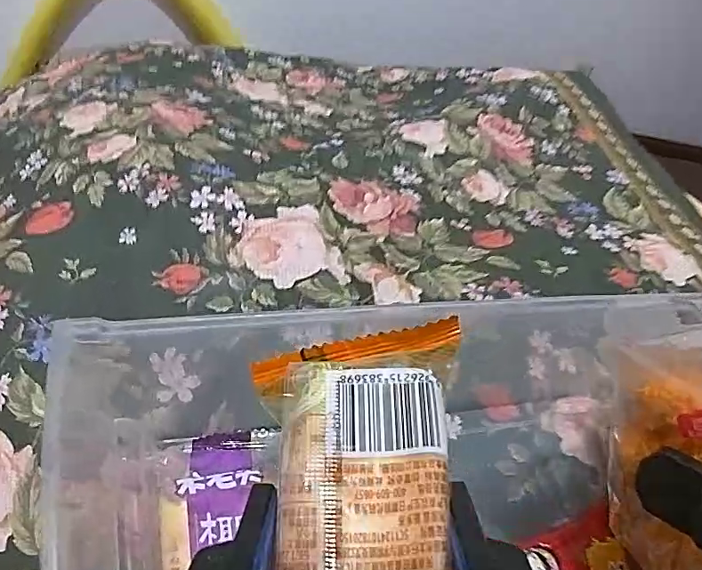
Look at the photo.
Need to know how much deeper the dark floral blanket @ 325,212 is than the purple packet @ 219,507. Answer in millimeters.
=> 139 mm
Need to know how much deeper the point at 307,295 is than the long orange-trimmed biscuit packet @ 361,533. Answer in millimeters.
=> 160 mm
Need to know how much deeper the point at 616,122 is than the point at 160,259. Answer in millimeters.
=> 217 mm
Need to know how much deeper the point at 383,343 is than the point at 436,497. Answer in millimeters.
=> 23 mm
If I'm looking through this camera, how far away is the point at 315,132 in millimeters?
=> 437 mm
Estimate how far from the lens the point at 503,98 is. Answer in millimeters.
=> 460 mm
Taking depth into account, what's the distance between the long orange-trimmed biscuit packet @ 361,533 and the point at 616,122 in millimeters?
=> 501 mm
